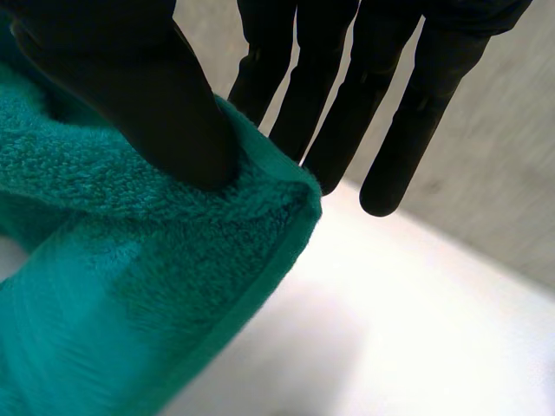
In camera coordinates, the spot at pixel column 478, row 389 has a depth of 27cm.
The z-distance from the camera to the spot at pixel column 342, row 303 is 31cm.
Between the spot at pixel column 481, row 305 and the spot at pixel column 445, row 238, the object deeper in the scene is the spot at pixel column 445, row 238.
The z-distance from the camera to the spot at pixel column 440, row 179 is 61cm.
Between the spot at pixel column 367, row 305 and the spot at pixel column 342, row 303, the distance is 3cm.
